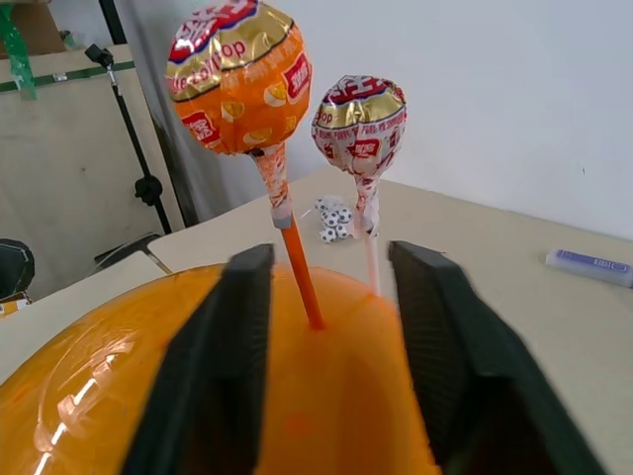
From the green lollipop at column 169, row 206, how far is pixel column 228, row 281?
no green lollipop visible

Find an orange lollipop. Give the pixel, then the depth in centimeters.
column 235, row 80, 9.4 cm

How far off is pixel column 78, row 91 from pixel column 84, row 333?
about 90.5 cm

